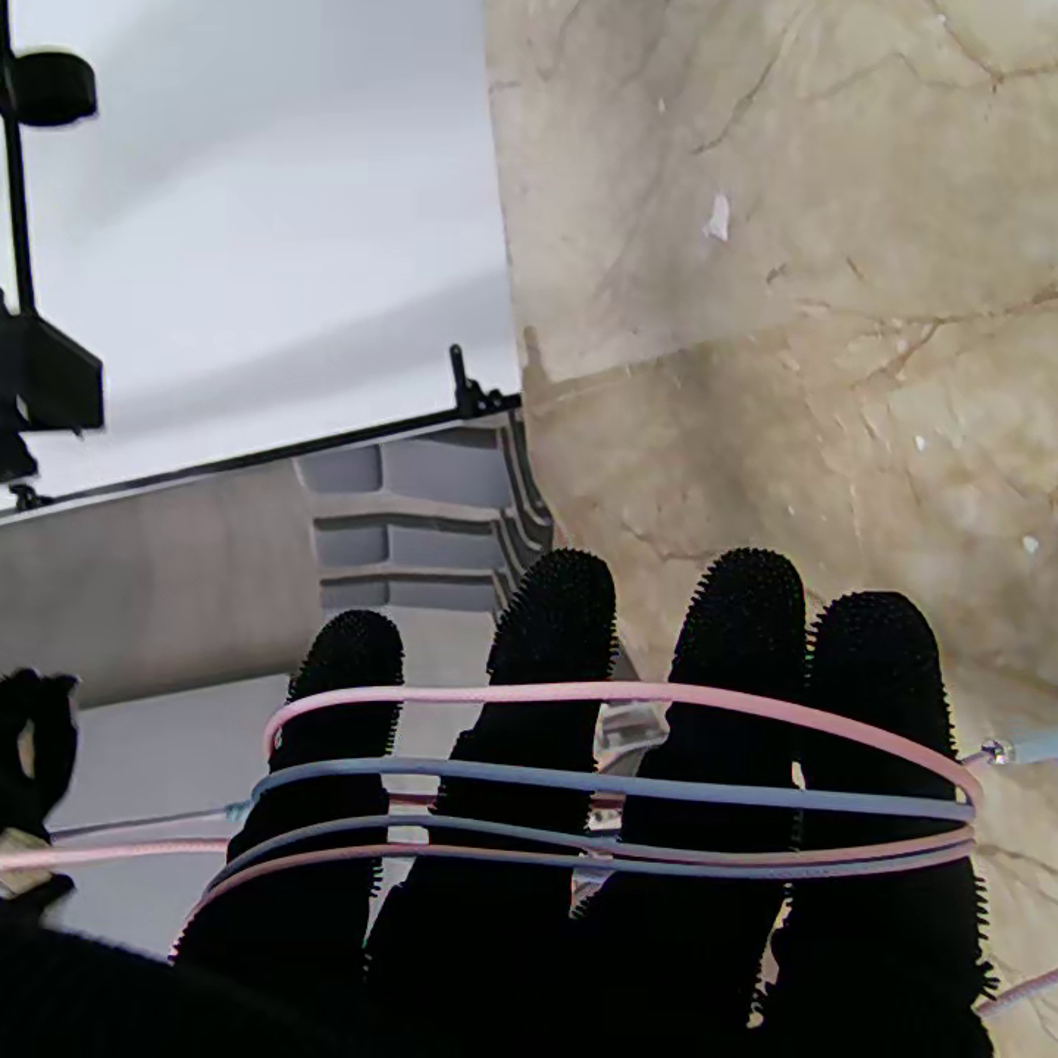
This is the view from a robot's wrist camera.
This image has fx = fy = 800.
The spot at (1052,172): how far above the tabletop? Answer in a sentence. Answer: It's 0mm up.
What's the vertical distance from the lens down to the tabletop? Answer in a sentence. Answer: The camera is at 175mm.
